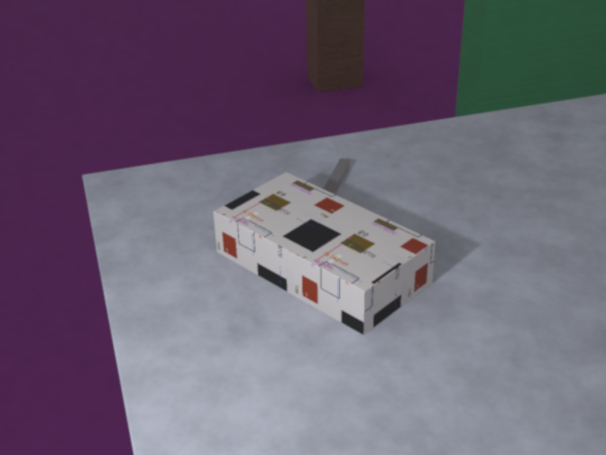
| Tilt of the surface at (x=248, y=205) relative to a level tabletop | 0° |
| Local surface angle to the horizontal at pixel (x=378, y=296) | 90° |
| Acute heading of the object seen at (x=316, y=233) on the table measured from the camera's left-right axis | 43° |
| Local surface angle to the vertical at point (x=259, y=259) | 0° |
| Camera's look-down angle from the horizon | 34° |
